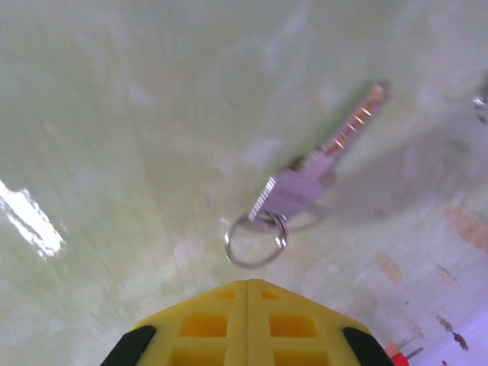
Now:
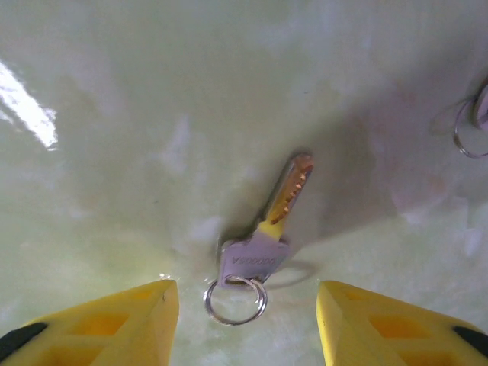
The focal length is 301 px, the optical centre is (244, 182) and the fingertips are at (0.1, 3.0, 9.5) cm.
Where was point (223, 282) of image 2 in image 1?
[254, 217]
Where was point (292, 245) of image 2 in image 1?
[322, 187]
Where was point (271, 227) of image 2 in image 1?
[323, 161]
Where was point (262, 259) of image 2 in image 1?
[300, 196]
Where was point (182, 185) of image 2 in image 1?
[266, 89]
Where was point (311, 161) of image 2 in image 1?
[381, 95]
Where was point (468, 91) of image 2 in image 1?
out of view
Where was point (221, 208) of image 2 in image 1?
[286, 129]
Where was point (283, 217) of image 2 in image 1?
[335, 153]
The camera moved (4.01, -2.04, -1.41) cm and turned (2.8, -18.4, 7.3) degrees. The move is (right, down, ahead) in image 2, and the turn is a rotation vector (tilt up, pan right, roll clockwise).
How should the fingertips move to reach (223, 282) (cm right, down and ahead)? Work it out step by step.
Same point in image 1: (254, 217)
Lens distortion: small
With the camera's turn undone = (254, 217) rotated by (-2.8, 18.4, -7.3) degrees = (361, 227)
Parallax in x = 361 - 223 = 138 px
Pixels from centre = 361 - 244 = 117 px
Depth = (focal length * move right - pixels from centre * move ahead) / parallax = (301 * 4.01 - 117 * (-1.41)) / 138 = (1207.01 - (-164.97)) / 138 = 1371.98 / 138 = 9.9 cm
Right of the camera = (x - centre x) * depth / focal length = (223 - 244) * 9.9 / 301 = -0.7 cm
Down from the camera = (y - centre y) * depth / focal length = (282 - 182) * 9.9 / 301 = 3.3 cm
Offset = (right, down, depth) - fingertips = (-0.7, 3.3, 9.9) - (0.1, 3.0, 9.5) = (-0.8, 0.3, 0.4) cm
Between the fingers? yes
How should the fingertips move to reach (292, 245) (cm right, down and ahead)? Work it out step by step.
Same point in image 1: (322, 187)
Lens distortion: small
With the camera's turn undone = (322, 187) rotated by (-2.8, 18.4, -7.3) degrees = (440, 185)
Parallax in x = 440 - 292 = 148 px
Pixels from centre = 440 - 244 = 196 px
Depth = (focal length * move right - pixels from centre * move ahead) / parallax = (301 * 4.01 - 196 * (-1.41)) / 148 = (1207.01 - (-276.36)) / 148 = 1483.37 / 148 = 10.0 cm
Right of the camera = (x - centre x) * depth / focal length = (292 - 244) * 10.0 / 301 = 1.6 cm
Down from the camera = (y - centre y) * depth / focal length = (245 - 182) * 10.0 / 301 = 2.1 cm
Offset = (right, down, depth) - fingertips = (1.6, 2.1, 10.0) - (0.1, 3.0, 9.5) = (1.5, -0.9, 0.5) cm
Between the fingers? maybe
